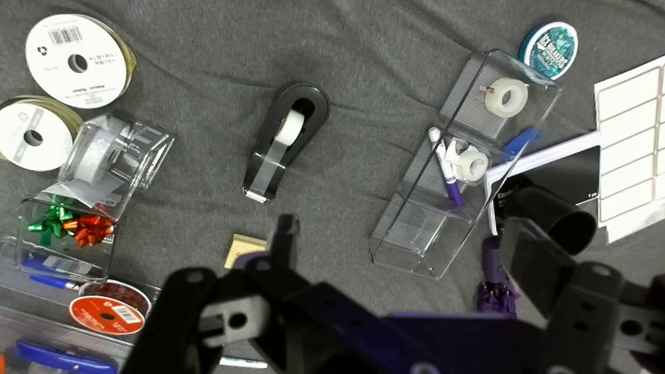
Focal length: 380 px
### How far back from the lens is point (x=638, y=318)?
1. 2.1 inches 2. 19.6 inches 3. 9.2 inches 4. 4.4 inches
4

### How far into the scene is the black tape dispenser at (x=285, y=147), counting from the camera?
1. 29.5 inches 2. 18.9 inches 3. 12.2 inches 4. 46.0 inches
2

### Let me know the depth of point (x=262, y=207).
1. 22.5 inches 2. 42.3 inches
1

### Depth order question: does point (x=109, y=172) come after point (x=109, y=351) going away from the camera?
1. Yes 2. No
2

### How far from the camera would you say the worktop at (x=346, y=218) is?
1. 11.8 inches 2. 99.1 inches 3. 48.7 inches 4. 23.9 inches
4

